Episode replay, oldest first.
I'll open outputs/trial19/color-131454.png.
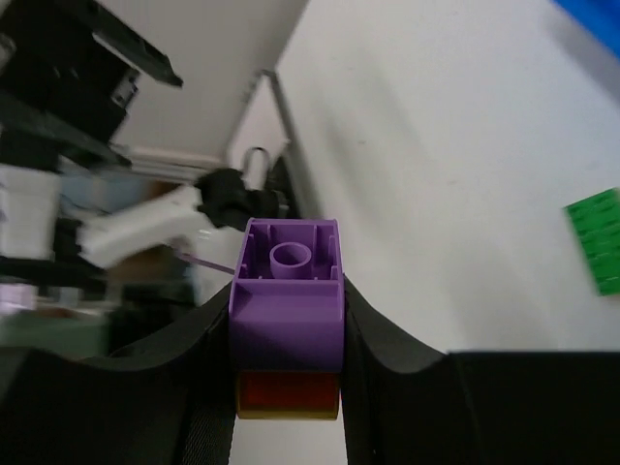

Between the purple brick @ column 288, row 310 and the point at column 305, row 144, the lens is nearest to the purple brick @ column 288, row 310.
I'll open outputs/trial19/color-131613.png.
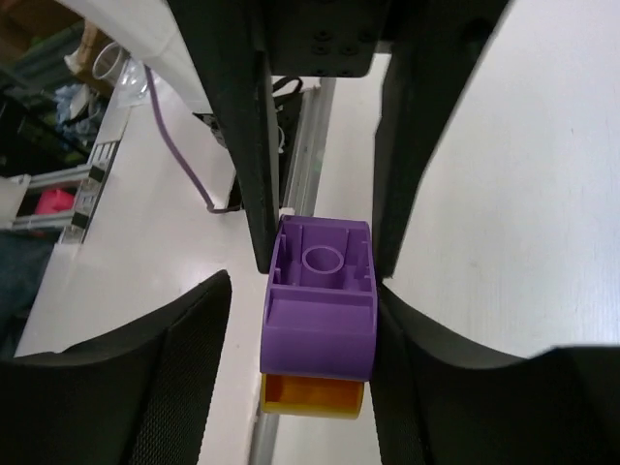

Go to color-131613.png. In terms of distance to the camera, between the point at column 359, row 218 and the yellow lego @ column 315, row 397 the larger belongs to the point at column 359, row 218.
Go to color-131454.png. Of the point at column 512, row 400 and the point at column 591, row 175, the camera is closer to the point at column 512, row 400.
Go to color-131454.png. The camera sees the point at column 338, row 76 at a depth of 55.2 cm.
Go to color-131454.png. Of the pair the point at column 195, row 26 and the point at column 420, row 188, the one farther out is the point at column 195, row 26.
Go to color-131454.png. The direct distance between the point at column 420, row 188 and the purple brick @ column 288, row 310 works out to 33.9 cm.
